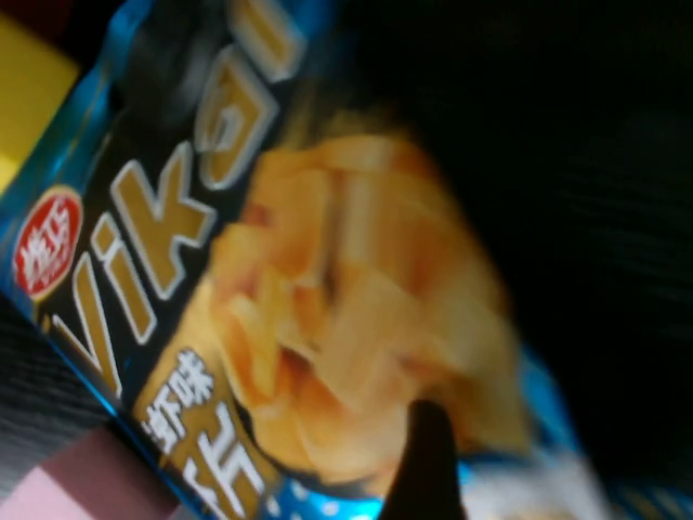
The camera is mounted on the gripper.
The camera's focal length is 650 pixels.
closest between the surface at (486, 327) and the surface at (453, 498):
The surface at (453, 498).
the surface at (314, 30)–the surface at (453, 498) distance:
108 mm.
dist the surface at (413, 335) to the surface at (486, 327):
14 mm.
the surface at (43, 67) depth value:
184 mm.
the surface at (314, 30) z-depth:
148 mm.
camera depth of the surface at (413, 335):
130 mm.
